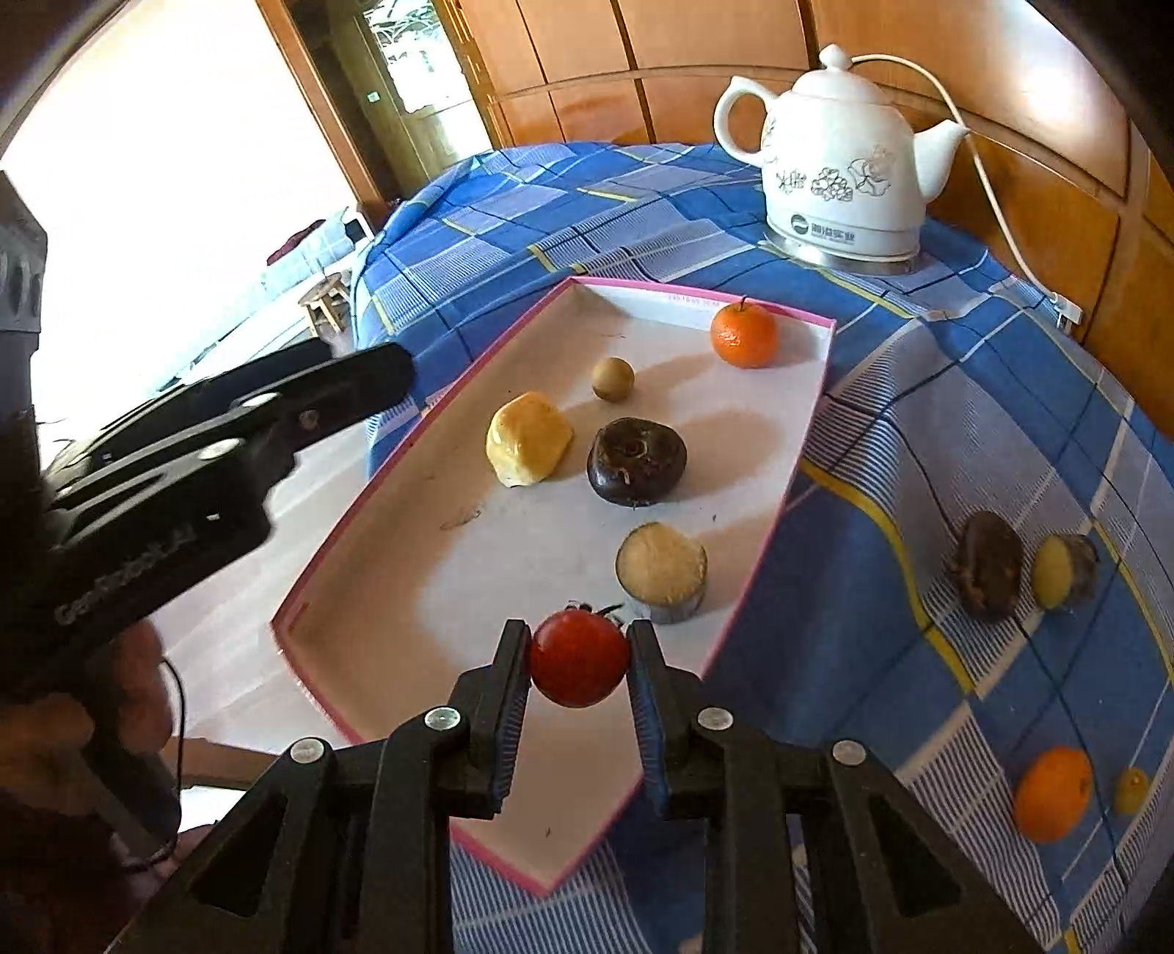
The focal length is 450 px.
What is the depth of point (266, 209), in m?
1.615
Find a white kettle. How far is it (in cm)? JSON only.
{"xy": [850, 180], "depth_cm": 21.7}
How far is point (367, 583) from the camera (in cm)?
22.3
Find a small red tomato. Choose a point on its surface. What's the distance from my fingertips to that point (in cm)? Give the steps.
Where the fingertips would meet: pixel (581, 636), depth ≈ 12.9 cm
Small red tomato: pixel (577, 650), depth ≈ 10.4 cm
Ahead = object depth - fingertip depth = 10.4 - 12.9 = -2.5 cm
Right of the fingertips ≈ -0.1 cm
Down from the fingertips ≈ -0.4 cm
Distance = √(ahead² + right² + down²) = √((-2.5)² + (-0.1)² + (-0.4)²) = 2.5 cm
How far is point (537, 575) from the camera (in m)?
0.202
